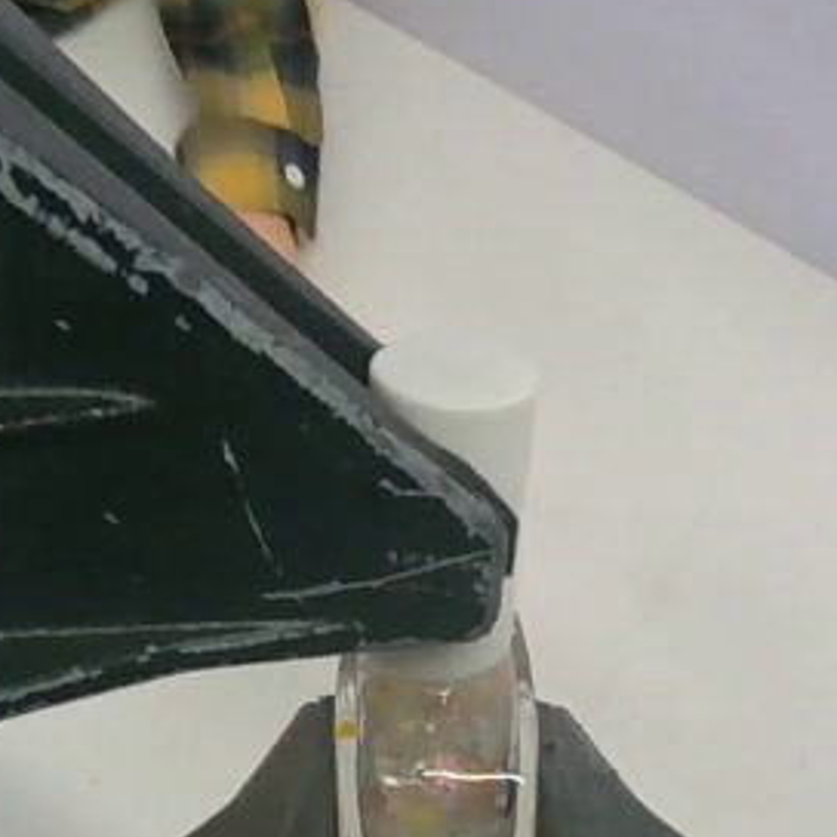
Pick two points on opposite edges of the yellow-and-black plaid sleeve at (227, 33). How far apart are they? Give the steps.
Physical span ≈ 8.1 cm
Opposite edges: (171, 45), (310, 18)
Apparent span = √((310 − 171)² + (45 − 18)²) = 142 px
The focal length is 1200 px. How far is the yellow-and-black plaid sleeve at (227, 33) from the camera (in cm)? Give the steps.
Distance from the camera = focal length × physical span ÷ apparent span = 1200 × 8.1 ÷ 142 = 68.5 cm
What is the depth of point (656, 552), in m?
0.609
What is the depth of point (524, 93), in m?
0.757
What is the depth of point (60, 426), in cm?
9.2
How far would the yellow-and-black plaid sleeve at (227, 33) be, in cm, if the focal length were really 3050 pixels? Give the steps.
Distance from the camera = focal length × physical span ÷ apparent span = 3050 × 8.1 ÷ 142 = 174.0 cm
